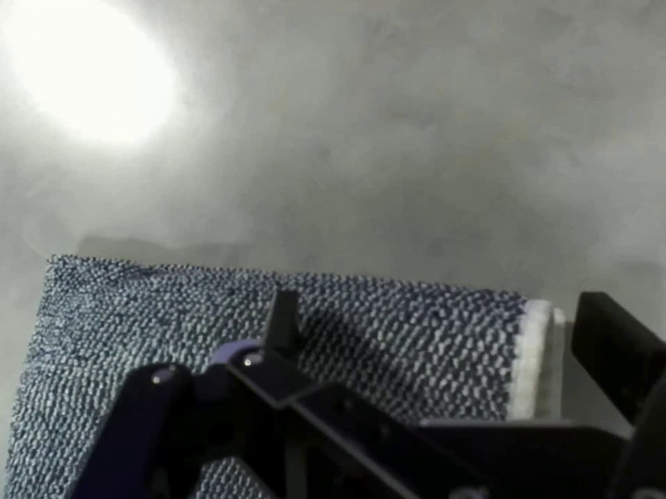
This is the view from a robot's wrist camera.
towel position in the image: 415,333
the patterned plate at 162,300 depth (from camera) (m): No patterned plate in view
